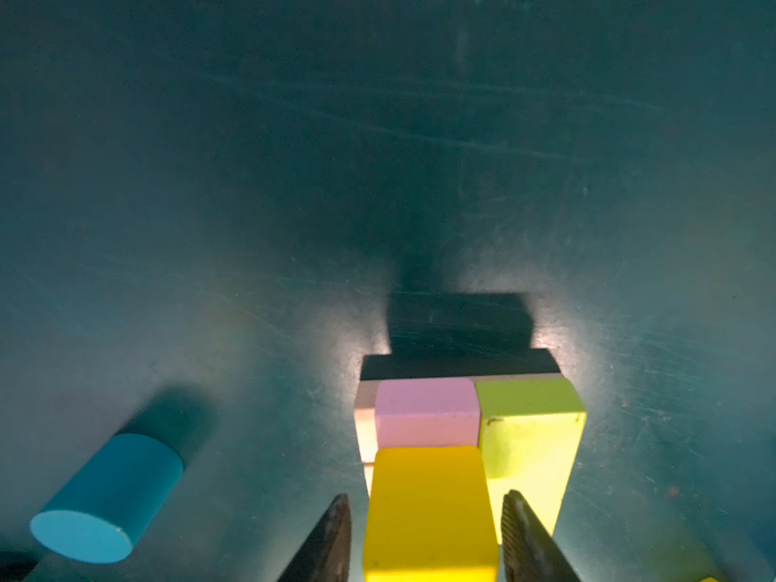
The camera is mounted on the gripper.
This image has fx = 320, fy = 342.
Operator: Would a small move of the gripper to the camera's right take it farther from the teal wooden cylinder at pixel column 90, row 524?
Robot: Yes.
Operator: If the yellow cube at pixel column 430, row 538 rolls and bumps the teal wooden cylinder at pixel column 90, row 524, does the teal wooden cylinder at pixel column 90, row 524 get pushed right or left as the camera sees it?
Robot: Left.
